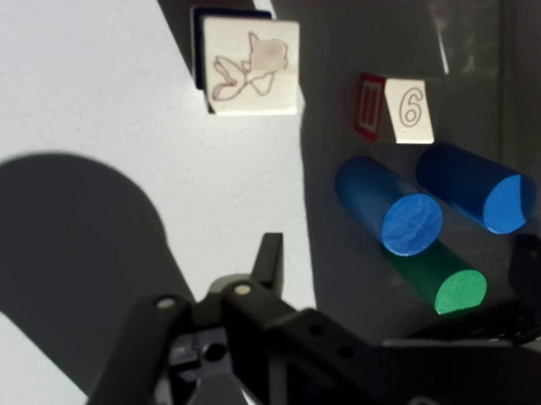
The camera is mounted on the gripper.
To grasp the blue block at (397, 212), what opening width is needed? [centimetres]
Answer: 2.7 centimetres.
How far from the camera would you say the fish drawing is? [centimetres]
Answer: 13.7 centimetres.
In three-dimensional space, how far apart are the green cylinder at (435, 271) and the fish drawing at (251, 72)? [centimetres]
Answer: 12.8 centimetres.
